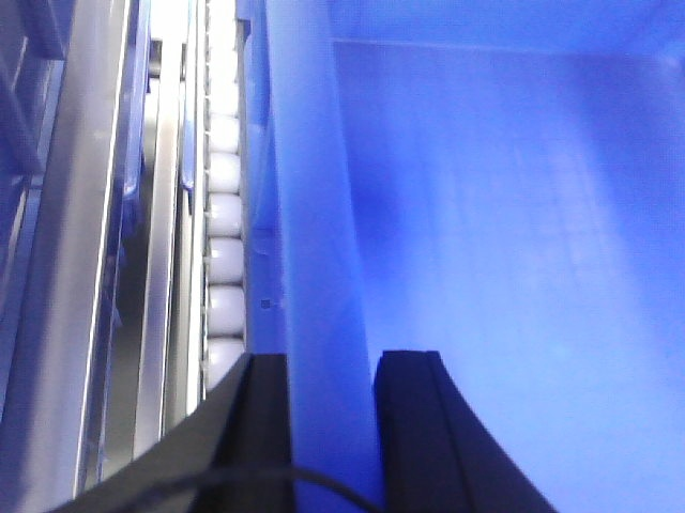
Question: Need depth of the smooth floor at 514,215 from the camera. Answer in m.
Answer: 0.310 metres

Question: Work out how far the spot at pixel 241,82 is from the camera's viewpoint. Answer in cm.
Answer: 40.0 centimetres

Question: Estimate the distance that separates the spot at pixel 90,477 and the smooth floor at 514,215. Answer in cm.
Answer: 27.1 centimetres

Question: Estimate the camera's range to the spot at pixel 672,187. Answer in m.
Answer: 0.335 metres

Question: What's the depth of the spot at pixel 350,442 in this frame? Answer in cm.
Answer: 8.5 centimetres

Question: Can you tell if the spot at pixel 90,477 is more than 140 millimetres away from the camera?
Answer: Yes

